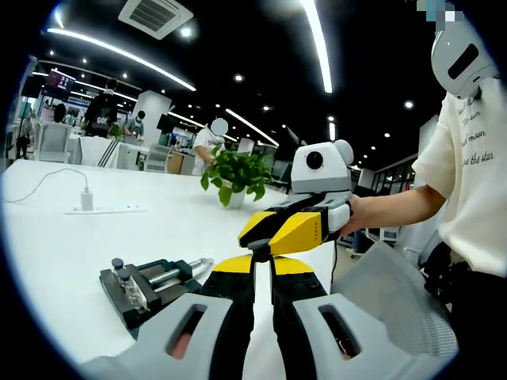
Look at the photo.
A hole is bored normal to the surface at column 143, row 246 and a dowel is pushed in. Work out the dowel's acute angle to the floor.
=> Roughly 90 degrees.
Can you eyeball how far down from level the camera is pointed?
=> Roughly 8 degrees.
